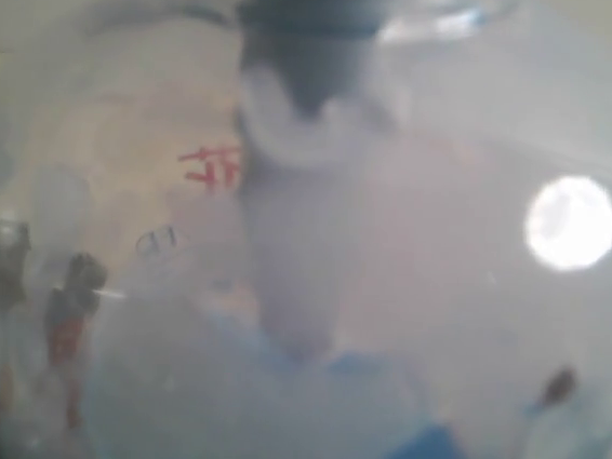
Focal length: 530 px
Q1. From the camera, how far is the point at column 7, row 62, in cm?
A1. 44.0 centimeters

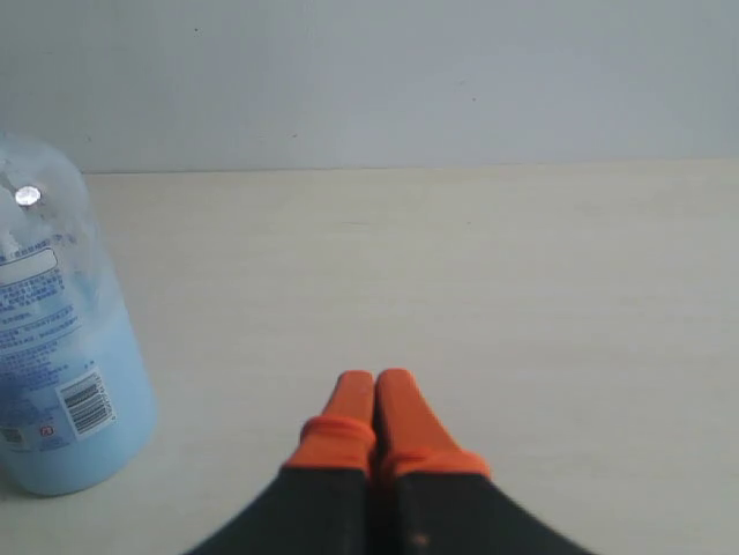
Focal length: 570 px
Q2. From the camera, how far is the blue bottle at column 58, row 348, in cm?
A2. 27.3 centimeters

